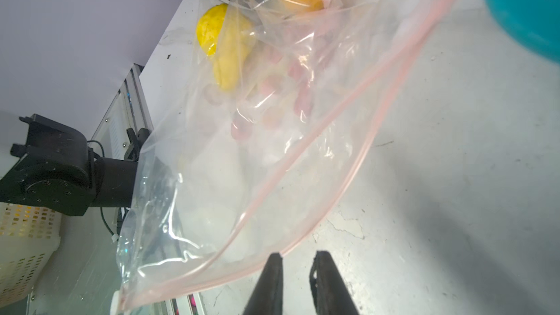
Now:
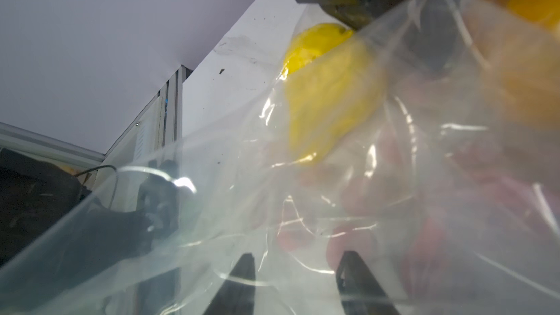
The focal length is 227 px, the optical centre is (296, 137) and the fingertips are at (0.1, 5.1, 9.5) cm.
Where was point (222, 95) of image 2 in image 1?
[173, 72]
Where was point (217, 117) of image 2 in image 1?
[172, 88]
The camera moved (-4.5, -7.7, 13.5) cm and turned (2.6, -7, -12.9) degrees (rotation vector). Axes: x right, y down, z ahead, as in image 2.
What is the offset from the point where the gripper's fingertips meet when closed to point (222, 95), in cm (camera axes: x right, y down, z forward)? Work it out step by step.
Match in image 1: (173, 72)
Lens distortion: small, but non-square pixels can throw off triangulation
Depth: about 29.6 cm
Right of the camera: about -9.7 cm
Down from the camera: about -5.1 cm
From the fingertips = (right, down, depth) - fingertips = (-9.7, -5.1, 29.6) - (0.1, 5.1, 9.5) = (-9.8, -10.2, 20.1) cm
Would closing now pinch that exact spot? no
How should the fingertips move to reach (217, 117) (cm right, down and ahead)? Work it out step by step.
Match in image 1: (172, 88)
Lens distortion: small, but non-square pixels can throw off triangulation
Depth: about 27.9 cm
Right of the camera: about -9.7 cm
Down from the camera: about -2.2 cm
From the fingertips = (right, down, depth) - fingertips = (-9.7, -2.2, 27.9) - (0.1, 5.1, 9.5) = (-9.8, -7.3, 18.4) cm
Would closing now pinch that exact spot? no
